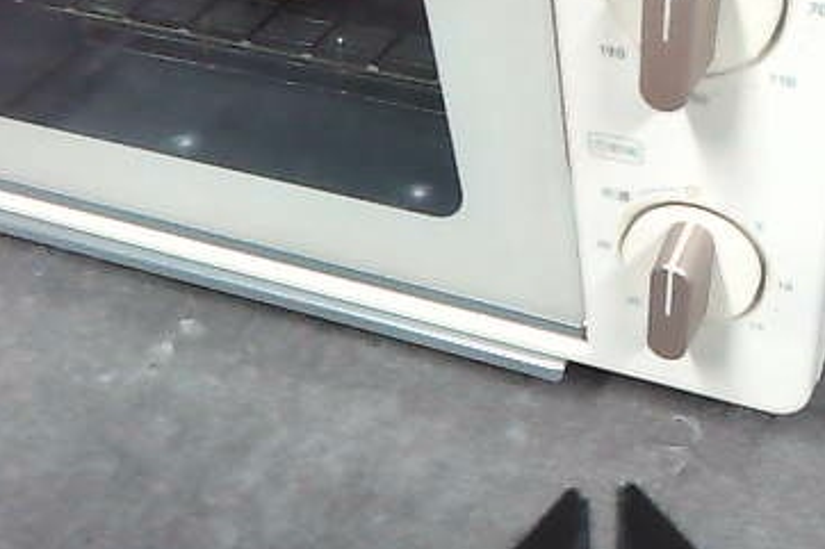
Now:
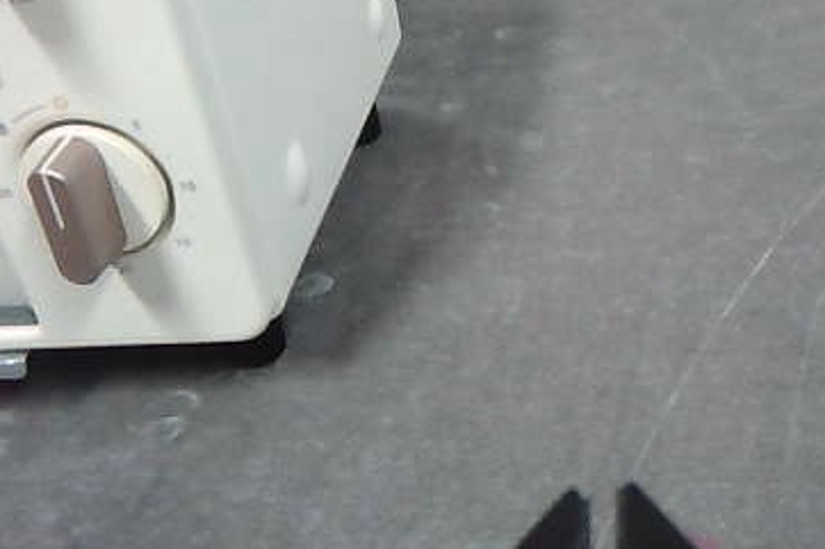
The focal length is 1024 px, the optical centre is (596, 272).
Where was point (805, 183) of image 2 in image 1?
out of view
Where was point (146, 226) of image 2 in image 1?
[730, 307]
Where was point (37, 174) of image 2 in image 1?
[664, 267]
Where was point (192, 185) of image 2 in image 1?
[789, 287]
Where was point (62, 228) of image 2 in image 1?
[668, 315]
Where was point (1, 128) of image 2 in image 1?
[624, 195]
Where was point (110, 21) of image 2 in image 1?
[777, 138]
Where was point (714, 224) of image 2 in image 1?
out of view
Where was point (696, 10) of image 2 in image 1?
out of view
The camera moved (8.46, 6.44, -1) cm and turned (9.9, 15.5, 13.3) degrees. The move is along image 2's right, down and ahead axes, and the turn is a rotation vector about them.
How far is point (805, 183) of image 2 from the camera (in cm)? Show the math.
Same point in image 1: out of view, so can't triangulate
Depth ≈ 38.8 cm
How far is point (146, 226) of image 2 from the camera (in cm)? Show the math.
Same point in image 1: (730, 307)
Lens distortion: small
Corrected for the turn = (730, 307) rotated by (-9.9, -15.5, -13.3) degrees = (479, 486)
Parallax in x = 479 − 146 = 333 px
Pixels from centre = 479 − 596 = -117 px
Depth = (focal length × move right − pixels from centre × move ahead) / parallax = (1024 × 8.46 − (-117) × (-1)) / 333 = (8663.04 − 117) / 333 = 8546.04 / 333 = 25.7 cm
